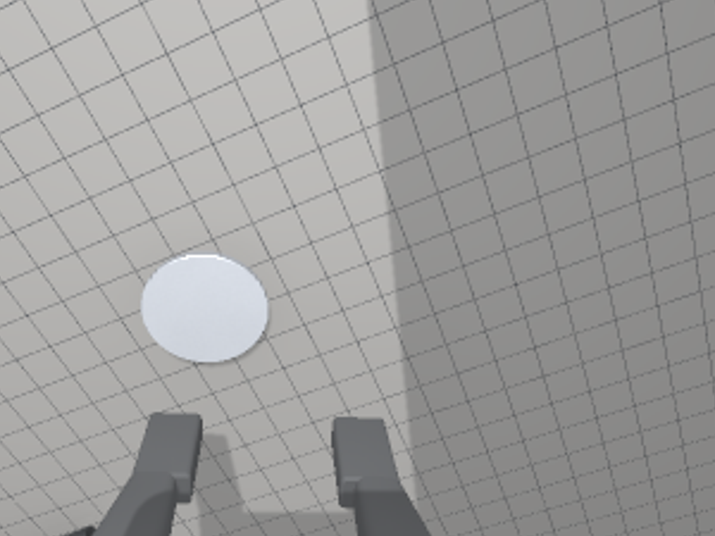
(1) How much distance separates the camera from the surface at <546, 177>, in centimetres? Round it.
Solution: Roughly 11 cm from the viewpoint.
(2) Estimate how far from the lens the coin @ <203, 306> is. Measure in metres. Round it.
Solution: 0.11 m from the camera.
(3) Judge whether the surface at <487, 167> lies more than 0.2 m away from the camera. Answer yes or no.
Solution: No
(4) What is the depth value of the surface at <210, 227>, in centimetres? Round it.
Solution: Its depth is about 10 cm.
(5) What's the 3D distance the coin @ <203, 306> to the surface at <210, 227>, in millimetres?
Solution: Looks like 17 mm.
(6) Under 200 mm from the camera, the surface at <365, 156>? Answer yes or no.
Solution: Yes
